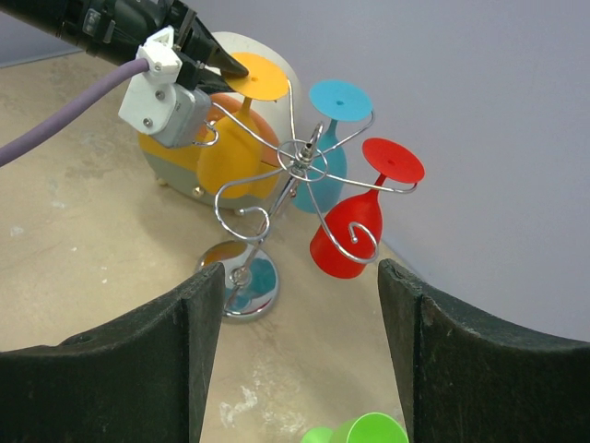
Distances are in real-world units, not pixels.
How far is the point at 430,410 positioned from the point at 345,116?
1.180 ft

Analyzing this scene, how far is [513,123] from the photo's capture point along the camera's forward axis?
53.7 cm

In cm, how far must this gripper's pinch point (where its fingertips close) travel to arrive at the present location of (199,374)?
5.7

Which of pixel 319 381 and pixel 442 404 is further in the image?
pixel 319 381

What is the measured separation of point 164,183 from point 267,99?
371mm

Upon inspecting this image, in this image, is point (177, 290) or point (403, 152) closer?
point (177, 290)

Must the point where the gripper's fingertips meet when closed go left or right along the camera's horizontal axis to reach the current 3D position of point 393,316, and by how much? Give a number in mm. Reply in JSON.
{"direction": "right", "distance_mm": 33}

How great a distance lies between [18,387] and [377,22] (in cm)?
67.1

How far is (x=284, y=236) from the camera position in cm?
70.8

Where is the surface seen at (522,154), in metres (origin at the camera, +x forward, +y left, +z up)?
(0.550, -0.340, 0.110)

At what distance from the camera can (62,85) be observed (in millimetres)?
711

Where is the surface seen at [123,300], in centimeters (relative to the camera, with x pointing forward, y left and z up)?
(54.6, 26.9, -11.2)

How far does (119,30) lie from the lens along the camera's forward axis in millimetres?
263

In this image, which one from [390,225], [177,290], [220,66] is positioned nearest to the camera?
[177,290]

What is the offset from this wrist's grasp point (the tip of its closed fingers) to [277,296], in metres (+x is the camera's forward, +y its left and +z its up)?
(0.486, 0.040, -0.107)

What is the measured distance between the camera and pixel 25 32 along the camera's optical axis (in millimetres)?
719

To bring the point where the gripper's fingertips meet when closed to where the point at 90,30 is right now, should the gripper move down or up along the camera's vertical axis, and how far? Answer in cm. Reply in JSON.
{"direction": "up", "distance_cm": 15.6}

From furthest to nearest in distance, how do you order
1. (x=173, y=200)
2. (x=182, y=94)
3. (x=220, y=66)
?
(x=173, y=200), (x=220, y=66), (x=182, y=94)

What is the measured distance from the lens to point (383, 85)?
63.8 cm

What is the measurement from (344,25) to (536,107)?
340 mm

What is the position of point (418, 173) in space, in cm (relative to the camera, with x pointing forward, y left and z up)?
(39.3, -12.7, 5.7)

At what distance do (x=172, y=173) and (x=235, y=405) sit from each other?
38.0 centimetres

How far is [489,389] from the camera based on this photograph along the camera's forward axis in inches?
2.41

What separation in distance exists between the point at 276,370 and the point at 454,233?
0.418 m

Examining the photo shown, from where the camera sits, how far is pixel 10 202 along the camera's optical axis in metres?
0.561

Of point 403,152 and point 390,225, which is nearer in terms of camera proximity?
point 403,152

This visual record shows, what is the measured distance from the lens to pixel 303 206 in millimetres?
517
